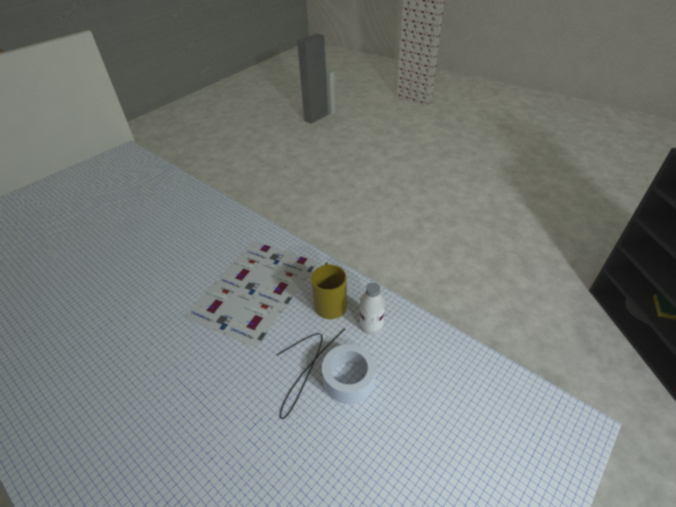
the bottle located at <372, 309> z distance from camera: 34.8 inches
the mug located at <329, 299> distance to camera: 36.7 inches
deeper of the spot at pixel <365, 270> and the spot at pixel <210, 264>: The spot at pixel <365, 270>
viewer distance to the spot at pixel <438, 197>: 93.0 inches
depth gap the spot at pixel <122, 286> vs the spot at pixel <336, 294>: 5.9 inches
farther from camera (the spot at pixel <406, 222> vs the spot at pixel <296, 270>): The spot at pixel <406, 222>
